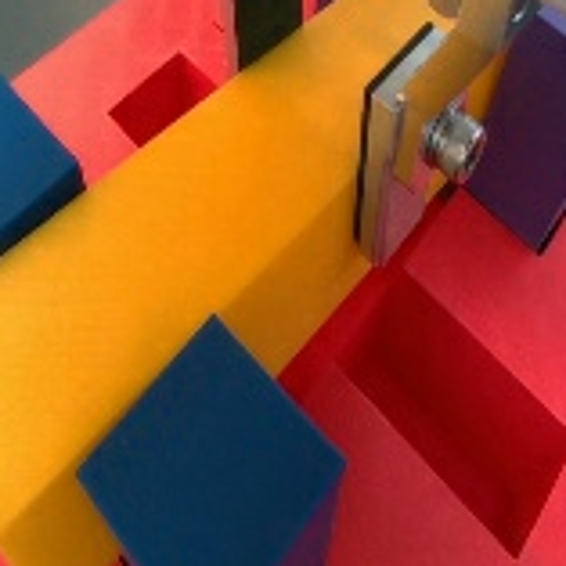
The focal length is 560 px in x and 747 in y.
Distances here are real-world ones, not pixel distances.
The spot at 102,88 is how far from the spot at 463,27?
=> 13.9 cm
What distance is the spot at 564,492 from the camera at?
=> 14.8 cm
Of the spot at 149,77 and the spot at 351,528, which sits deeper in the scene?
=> The spot at 149,77
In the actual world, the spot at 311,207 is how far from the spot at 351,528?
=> 6.4 cm
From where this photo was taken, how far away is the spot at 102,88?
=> 20.0 cm
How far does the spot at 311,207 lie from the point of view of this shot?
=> 11.8 cm
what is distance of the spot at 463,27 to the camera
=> 10.2 cm
